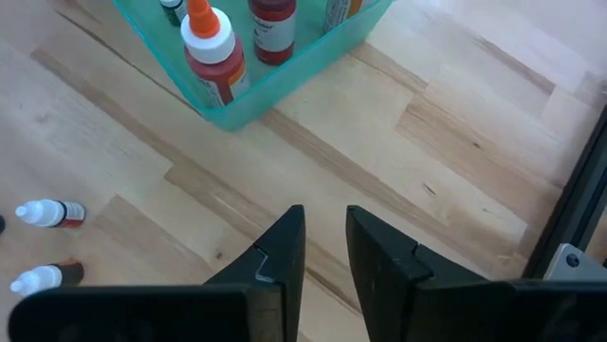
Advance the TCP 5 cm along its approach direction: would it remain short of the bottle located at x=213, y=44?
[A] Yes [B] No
A

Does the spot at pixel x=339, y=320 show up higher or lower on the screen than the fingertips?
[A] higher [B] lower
B

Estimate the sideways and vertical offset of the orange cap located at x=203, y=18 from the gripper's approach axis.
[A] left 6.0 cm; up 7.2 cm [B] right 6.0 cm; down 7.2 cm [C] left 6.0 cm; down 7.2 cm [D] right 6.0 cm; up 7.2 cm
A

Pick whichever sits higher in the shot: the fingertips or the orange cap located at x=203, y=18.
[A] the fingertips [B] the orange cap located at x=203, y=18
B

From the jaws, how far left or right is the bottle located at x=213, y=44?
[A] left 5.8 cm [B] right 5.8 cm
A

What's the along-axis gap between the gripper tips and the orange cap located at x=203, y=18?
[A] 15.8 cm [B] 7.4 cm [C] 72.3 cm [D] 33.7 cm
B

